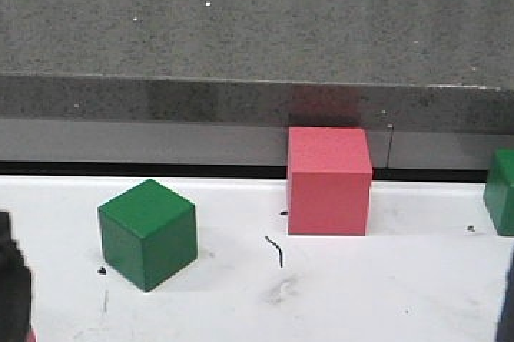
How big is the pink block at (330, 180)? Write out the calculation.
True size ~ 8.1 cm
Edge pixels: (330, 128), (330, 233)
Apparent size = 233 - 128 = 105 px
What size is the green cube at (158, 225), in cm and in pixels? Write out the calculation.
True size ~ 7.4 cm
Edge pixels: (106, 261), (191, 203)
Apparent size = sqrt((191 - 106)**2 + (261 - 203)**2) = 103 px
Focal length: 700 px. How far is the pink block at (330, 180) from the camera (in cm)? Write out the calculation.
Depth = focal length * true size / apparent size = 700 * 8.1 / 105 = 54.0 cm
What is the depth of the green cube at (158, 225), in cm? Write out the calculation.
Depth = focal length * true size / apparent size = 700 * 7.4 / 103 = 50.3 cm
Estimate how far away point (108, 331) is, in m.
0.45
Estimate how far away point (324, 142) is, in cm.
53.1
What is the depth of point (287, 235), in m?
0.53
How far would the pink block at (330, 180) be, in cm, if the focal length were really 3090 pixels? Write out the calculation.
Depth = focal length * true size / apparent size = 3090 * 8.1 / 105 = 238.4 cm
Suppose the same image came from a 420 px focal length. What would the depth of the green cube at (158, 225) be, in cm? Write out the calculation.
Depth = focal length * true size / apparent size = 420 * 7.4 / 103 = 30.2 cm
